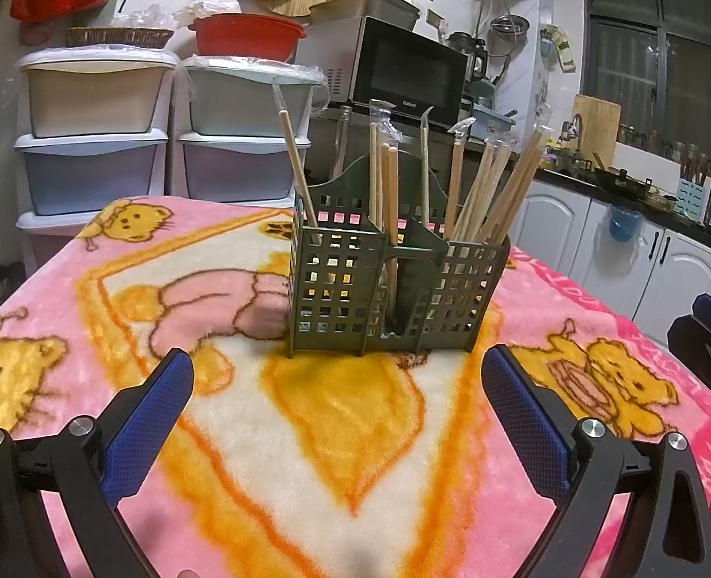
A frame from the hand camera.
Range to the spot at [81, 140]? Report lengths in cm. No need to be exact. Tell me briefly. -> The spot at [81, 140] is at a depth of 48 cm.
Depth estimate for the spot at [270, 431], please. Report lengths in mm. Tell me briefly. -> From the viewpoint of this photo, the spot at [270, 431] is 205 mm away.
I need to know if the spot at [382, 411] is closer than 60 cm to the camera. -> Yes.
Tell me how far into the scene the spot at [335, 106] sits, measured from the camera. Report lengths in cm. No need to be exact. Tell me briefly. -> In camera coordinates, the spot at [335, 106] has a depth of 88 cm.
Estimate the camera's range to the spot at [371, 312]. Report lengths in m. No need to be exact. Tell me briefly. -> The camera sees the spot at [371, 312] at a depth of 0.28 m.
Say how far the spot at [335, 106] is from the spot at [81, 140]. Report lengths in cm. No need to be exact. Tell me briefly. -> The real-world distance between the spot at [335, 106] and the spot at [81, 140] is approximately 66 cm.
